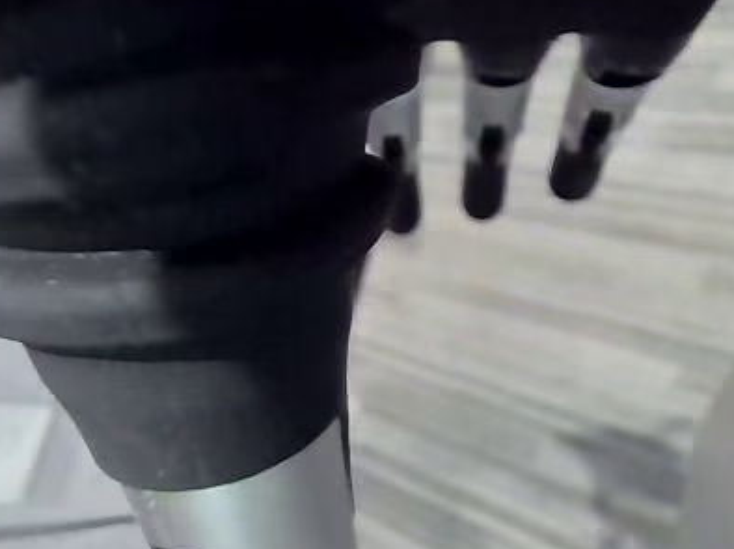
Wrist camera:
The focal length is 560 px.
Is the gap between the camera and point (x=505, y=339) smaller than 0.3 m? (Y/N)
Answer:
N
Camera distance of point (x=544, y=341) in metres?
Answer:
about 0.612 m
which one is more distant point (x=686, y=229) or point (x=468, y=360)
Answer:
point (x=468, y=360)
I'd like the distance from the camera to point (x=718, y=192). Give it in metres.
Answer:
about 0.548 m
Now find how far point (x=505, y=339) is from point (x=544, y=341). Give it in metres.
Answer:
about 0.046 m
